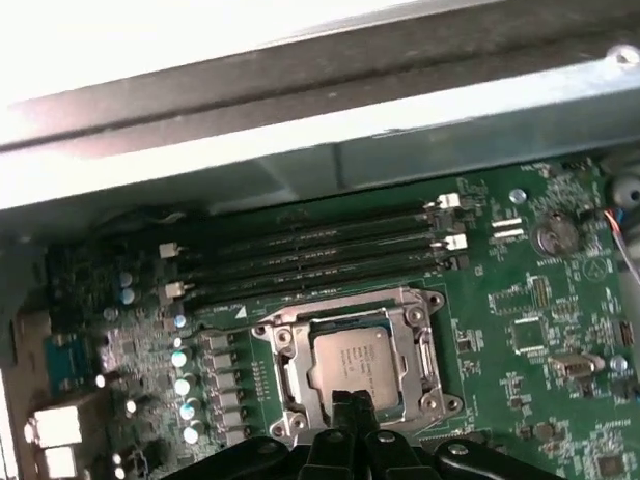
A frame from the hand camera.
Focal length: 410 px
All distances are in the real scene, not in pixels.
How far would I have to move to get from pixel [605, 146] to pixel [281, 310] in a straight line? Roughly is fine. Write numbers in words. One hundred eighty-six millimetres.
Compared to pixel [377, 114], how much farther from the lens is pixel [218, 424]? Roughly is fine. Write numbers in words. One hundred fifty-one millimetres.
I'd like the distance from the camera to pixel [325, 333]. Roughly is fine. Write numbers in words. Two hundred thirteen millimetres.
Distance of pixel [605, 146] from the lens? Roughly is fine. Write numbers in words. Two hundred five millimetres.
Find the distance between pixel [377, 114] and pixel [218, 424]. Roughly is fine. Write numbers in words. Two hundred five millimetres.
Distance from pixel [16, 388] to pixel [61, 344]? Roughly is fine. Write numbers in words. Thirty millimetres.
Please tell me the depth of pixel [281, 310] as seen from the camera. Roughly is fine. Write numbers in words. Two hundred twenty millimetres.
